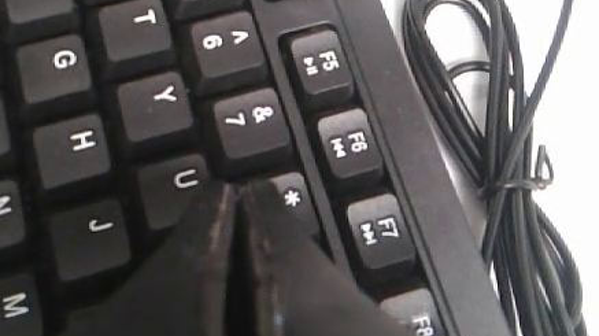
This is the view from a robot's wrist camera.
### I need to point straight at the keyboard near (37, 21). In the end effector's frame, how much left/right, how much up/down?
44 millimeters to the left, then 32 millimeters up

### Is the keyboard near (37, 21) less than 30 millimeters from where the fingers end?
No

